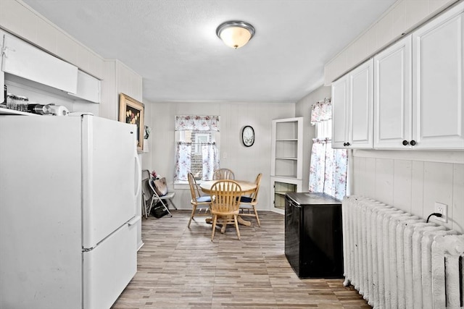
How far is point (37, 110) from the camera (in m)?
1.984
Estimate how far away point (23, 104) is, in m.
1.866
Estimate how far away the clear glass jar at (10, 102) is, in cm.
178.6
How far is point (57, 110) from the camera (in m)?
1.998
